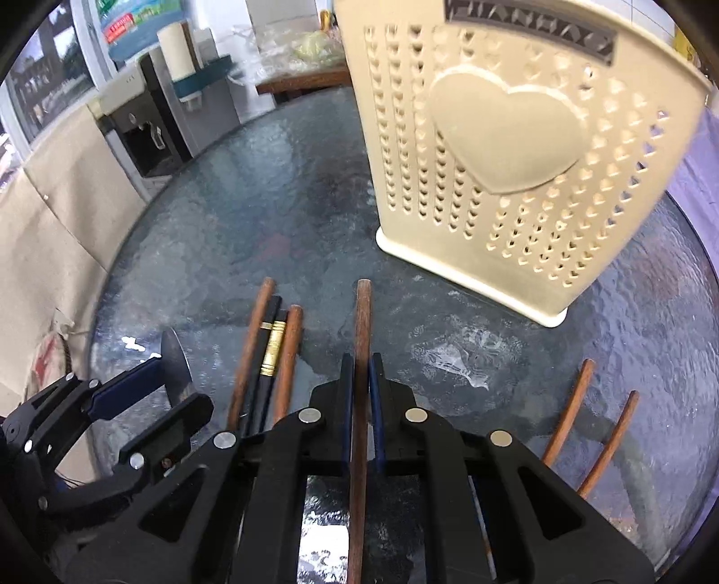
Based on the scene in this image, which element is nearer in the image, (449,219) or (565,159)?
(565,159)

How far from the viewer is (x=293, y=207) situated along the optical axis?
0.730 ft

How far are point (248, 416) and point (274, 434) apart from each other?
7.3cm

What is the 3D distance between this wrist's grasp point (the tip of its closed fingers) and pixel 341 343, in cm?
2.5

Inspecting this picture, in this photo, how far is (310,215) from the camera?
0.700ft

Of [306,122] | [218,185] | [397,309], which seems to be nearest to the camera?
[397,309]

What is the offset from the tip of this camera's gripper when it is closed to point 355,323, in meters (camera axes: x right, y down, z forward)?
(-0.003, -0.018, 0.027)

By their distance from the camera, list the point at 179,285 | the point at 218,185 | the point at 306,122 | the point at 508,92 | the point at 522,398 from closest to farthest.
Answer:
the point at 508,92 → the point at 522,398 → the point at 179,285 → the point at 218,185 → the point at 306,122

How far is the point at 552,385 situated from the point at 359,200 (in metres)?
0.190

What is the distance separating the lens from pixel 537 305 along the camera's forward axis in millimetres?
134

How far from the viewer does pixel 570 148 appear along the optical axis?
0.063m

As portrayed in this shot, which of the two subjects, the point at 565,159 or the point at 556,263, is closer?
the point at 565,159

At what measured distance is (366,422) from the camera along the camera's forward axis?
117mm

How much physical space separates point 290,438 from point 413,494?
7.9cm

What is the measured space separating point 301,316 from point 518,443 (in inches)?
5.06

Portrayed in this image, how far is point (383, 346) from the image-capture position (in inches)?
5.78

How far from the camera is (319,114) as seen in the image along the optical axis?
34.6cm

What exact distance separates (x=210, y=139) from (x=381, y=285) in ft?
2.773

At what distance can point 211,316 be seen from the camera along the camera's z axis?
6.77 inches

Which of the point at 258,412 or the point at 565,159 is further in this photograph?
the point at 258,412

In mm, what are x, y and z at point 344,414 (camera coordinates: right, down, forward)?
(-5, 40, 82)

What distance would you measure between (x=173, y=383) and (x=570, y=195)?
0.205 metres

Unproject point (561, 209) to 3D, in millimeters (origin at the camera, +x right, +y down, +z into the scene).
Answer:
(79, -32, 84)

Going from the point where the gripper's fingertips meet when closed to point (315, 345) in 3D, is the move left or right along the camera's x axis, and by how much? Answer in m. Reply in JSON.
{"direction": "left", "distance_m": 0.026}

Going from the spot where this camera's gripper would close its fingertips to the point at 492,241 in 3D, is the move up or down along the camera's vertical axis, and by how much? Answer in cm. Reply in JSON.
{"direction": "up", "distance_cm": 6.0}

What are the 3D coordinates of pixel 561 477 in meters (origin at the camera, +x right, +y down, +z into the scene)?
(0.106, 0.098, 0.089)

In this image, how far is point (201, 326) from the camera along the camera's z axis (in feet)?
0.553
